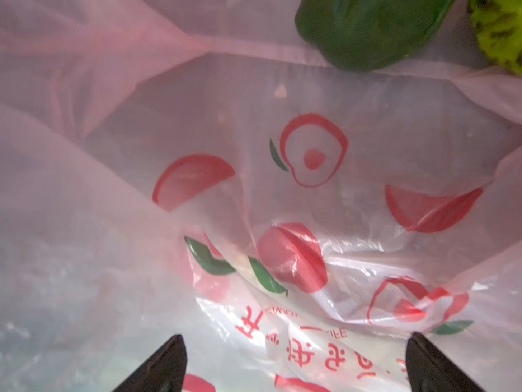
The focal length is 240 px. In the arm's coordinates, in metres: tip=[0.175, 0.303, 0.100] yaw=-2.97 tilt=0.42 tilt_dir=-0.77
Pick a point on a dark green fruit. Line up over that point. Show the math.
Dark green fruit: at (366, 30)
Going straight down, the gripper lands at: (320, 266)
Gap right in the picture ≈ 0.026 m
Gap up in the picture ≈ 0.129 m
Picture right, in the arm's axes = (cos(yaw), sin(yaw)) = (cos(-2.97), sin(-2.97)) = (-0.985, -0.171)
Picture up, in the arm's axes = (-sin(yaw), cos(yaw)) = (0.171, -0.985)
Move = gap right × picture right + gap up × picture up = 0.026 × (-0.985, -0.171) + 0.129 × (0.171, -0.985) = (-0.004, -0.132) m
Target = tip + move = (0.175, 0.303) + (-0.004, -0.132) = (0.171, 0.171) m
Length of the move = √((-0.004)² + (-0.132)²) = 0.132 m
Lined up before the move (within 0.02 m)? 0.132 ≥ 0.02, so no
